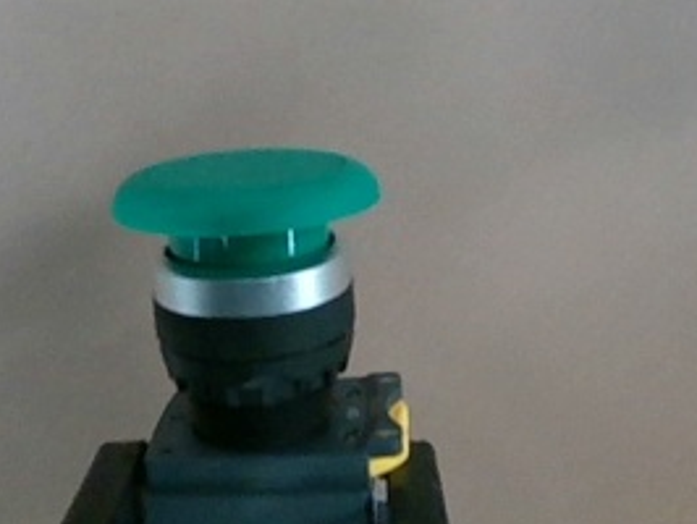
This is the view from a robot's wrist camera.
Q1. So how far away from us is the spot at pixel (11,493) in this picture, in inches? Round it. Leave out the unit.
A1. 14

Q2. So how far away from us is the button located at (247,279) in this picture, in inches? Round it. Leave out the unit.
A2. 5

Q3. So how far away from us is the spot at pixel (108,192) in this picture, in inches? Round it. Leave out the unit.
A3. 12

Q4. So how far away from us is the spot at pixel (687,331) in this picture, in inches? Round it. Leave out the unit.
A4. 13

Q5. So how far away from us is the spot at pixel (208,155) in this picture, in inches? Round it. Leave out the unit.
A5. 6

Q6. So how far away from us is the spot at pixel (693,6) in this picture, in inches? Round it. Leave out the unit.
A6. 12

